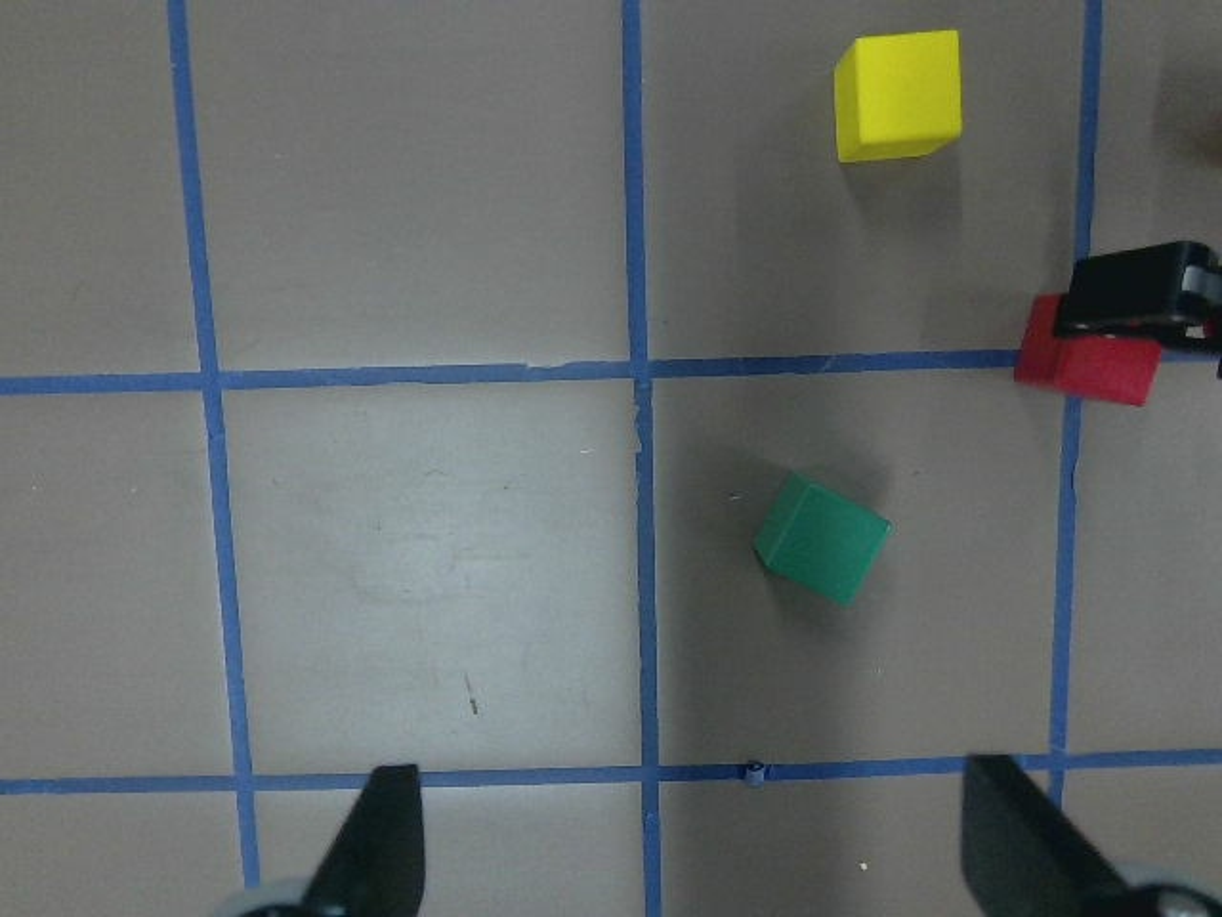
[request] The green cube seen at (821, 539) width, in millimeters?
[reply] Just about 57 mm.
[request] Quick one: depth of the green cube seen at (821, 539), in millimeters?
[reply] Looks like 451 mm.
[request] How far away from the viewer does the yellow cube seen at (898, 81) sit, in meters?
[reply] Approximately 0.423 m.
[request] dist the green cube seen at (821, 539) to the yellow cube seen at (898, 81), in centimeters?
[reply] Best guess: 22.6 cm.
